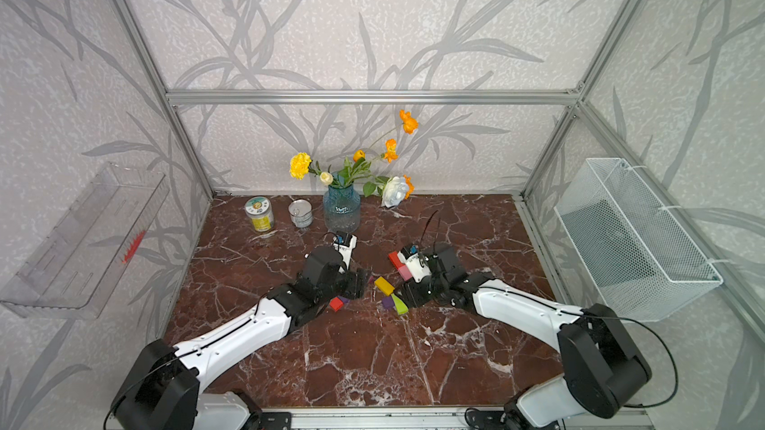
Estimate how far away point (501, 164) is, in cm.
118.4
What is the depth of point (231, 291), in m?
0.99
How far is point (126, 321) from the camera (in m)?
0.83
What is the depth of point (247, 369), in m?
0.84
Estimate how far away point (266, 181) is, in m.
1.24
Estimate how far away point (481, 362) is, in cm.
85.3
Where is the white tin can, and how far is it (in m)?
(300, 210), 1.107 m
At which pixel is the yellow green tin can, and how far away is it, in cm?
(260, 210), 107.0 cm
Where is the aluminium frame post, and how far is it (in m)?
(189, 149), 1.080 m
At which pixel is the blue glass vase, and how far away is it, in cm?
(342, 205), 103.8 cm
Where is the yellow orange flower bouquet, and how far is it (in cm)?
(394, 190), 85.1 cm
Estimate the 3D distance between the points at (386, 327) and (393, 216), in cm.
40.8
